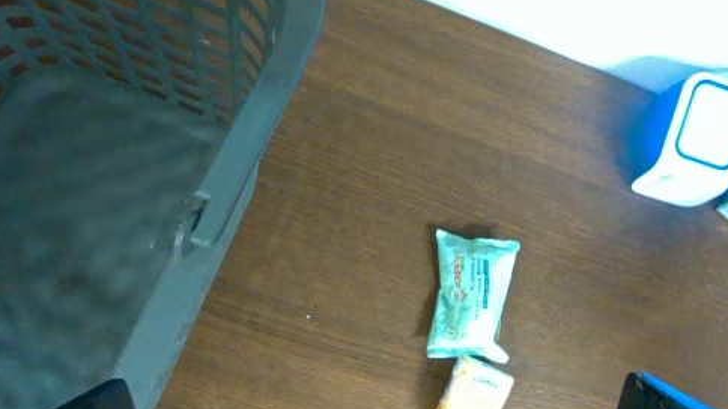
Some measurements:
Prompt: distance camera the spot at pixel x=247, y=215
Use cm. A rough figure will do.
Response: ~49 centimeters

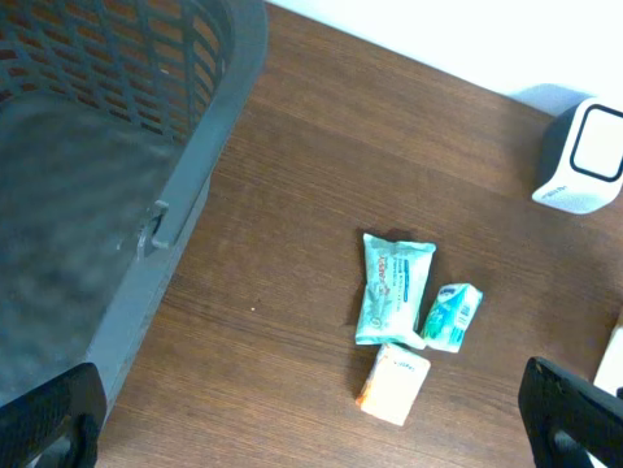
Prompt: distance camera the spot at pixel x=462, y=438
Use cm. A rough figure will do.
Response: ~48 centimeters

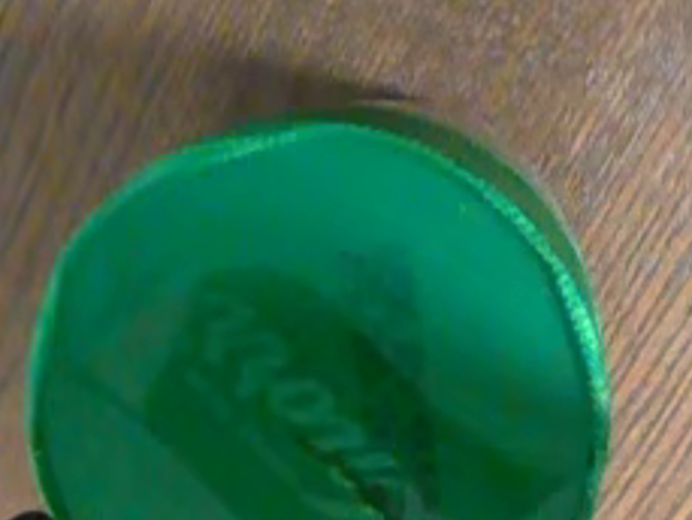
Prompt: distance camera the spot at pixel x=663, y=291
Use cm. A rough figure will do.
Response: ~18 centimeters

